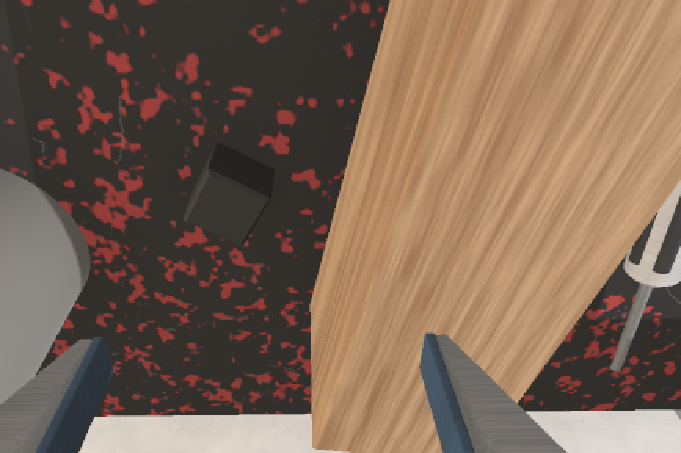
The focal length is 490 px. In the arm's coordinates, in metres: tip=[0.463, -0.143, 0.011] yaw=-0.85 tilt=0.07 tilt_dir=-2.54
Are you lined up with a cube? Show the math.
Cube: pixel (229, 195)
Where the gripper would land: (282, 159)
Error right in the picture ≈ -0.016 m
Error up in the picture ≈ -0.002 m
Picture right, in the arm's axes = (cos(yaw), sin(yaw)) = (cos(-0.85), sin(-0.85)) = (0.660, -0.751)
Picture up, in the arm's axes = (-sin(yaw), cos(yaw)) = (0.751, 0.660)
Move = error right × picture right + error up × picture up = -0.016 × (0.660, -0.751) + (-0.002) × (0.751, 0.660) = (-0.012, 0.011) m
New position = tip + move = (0.463, -0.143) + (-0.012, 0.011) = (0.451, -0.132) m
Distance to move = √((-0.012)² + 0.011²) = 0.016 m
Lined up (within 0.02 m)? 0.016 < 0.02, so yes
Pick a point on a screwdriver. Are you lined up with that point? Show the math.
Screwdriver: pixel (672, 239)
Where the gripper would land: (282, 159)
Error right in the picture ≈ 0.137 m
Error up in the picture ≈ -0.019 m
Picture right, in the arm's axes = (cos(yaw), sin(yaw)) = (cos(-0.85), sin(-0.85)) = (0.660, -0.751)
Picture up, in the arm's axes = (-sin(yaw), cos(yaw)) = (0.751, 0.660)
Move = error right × picture right + error up × picture up = 0.137 × (0.660, -0.751) + (-0.019) × (0.751, 0.660) = (0.076, -0.115) m
New position = tip + move = (0.463, -0.143) + (0.076, -0.115) = (0.539, -0.258) m
Distance to move = √(0.076² + (-0.115)²) = 0.138 m
Lined up (within 0.02 m)? 0.138 ≥ 0.02, so no
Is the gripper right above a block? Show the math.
Block: pixel (510, 173)
Where the gripper would land: (282, 159)
Error right in the picture ≈ 0.049 m
Error up in the picture ≈ 0.033 m (measured in the arm's xy plane; from this camera angle, the point appears below the landing spot)
Picture right, in the arm's axes = (cos(yaw), sin(yaw)) = (cos(-0.85), sin(-0.85)) = (0.660, -0.751)
Picture up, in the arm's axes = (-sin(yaw), cos(yaw)) = (0.751, 0.660)
Move = error right × picture right + error up × picture up = 0.049 × (0.660, -0.751) + 0.033 × (0.751, 0.660) = (0.057, -0.015) m
New position = tip + move = (0.463, -0.143) + (0.057, -0.015) = (0.520, -0.158) m
Distance to move = √(0.057² + (-0.015)²) = 0.059 m
Lined up (within 0.02 m)? 0.059 ≥ 0.02, so no
